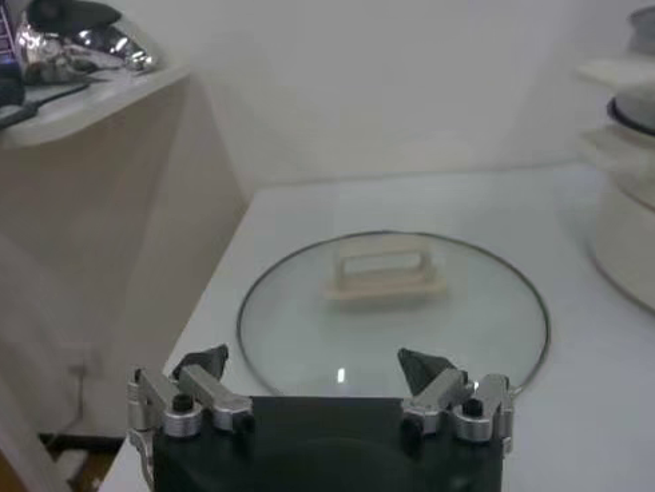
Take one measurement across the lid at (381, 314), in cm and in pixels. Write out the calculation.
Physical size: about 28.0 cm
Endpoints: (239, 314), (547, 314)
Apparent size = 547 - 239 = 308 px
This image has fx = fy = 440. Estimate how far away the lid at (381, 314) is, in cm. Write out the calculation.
Distance from the camera = focal length * physical size / apparent size = 440 * 28.0 / 308 = 40.0 cm
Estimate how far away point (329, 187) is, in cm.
67.6
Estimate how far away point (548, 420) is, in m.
0.30
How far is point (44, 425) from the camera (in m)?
1.17
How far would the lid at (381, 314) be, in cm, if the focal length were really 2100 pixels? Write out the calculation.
Distance from the camera = focal length * physical size / apparent size = 2100 * 28.0 / 308 = 190.9 cm
